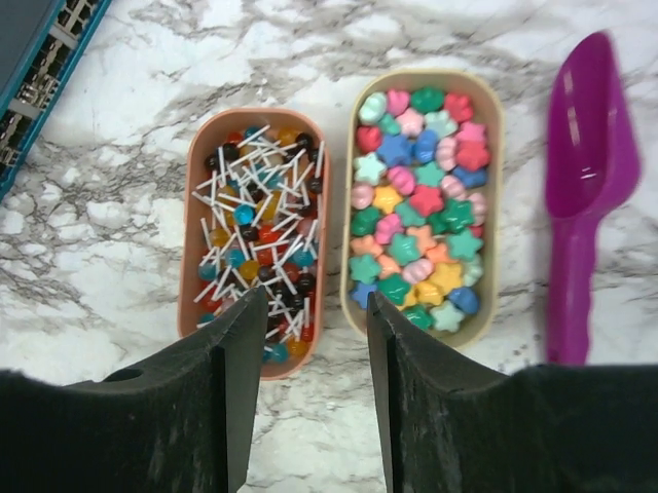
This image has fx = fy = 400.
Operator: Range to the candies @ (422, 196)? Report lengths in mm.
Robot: 281
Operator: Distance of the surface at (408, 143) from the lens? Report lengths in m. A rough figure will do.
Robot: 0.29
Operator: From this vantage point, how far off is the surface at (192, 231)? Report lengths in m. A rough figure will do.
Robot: 0.29
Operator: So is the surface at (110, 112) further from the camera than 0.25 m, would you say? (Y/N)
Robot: Y.
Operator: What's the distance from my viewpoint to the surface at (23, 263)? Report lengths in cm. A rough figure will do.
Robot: 35
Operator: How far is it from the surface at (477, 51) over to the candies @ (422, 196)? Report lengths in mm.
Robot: 129
